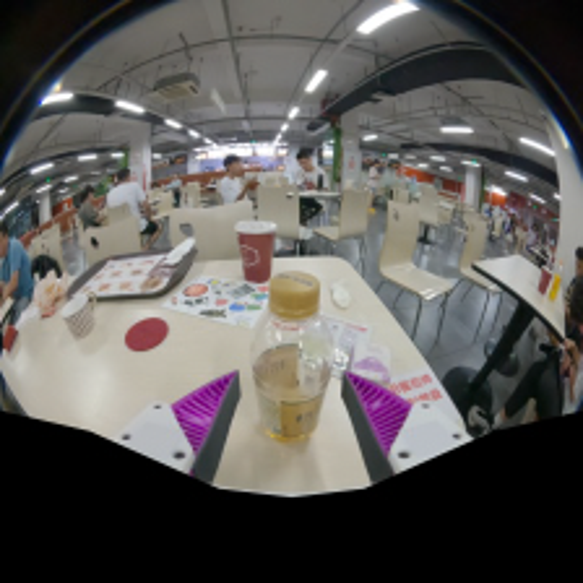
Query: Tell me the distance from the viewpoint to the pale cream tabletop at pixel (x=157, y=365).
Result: It's 0.278 meters away.
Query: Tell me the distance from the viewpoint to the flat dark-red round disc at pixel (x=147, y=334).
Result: It's 0.332 meters away.
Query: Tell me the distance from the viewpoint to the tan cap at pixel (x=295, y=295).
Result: It's 0.121 meters away.
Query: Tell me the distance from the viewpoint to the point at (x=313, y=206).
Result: It's 2.671 meters away.
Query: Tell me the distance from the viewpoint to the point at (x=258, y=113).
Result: It's 5.491 meters away.
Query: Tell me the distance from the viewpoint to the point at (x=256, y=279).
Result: It's 0.501 meters away.
